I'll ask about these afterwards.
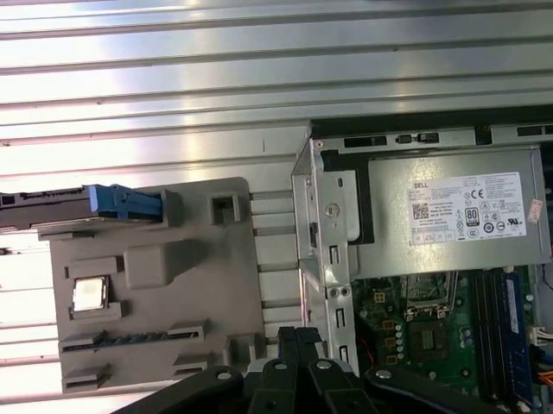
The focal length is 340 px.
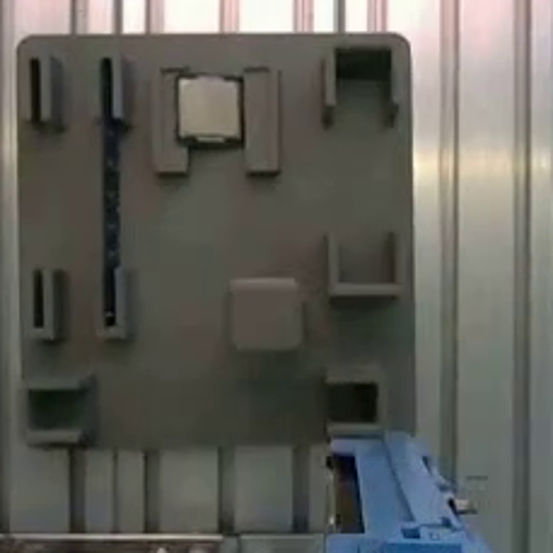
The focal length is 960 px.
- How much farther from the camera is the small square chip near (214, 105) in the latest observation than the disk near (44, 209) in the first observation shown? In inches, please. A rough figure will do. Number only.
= 11
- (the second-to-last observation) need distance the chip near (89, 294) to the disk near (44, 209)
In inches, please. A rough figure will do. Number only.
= 7
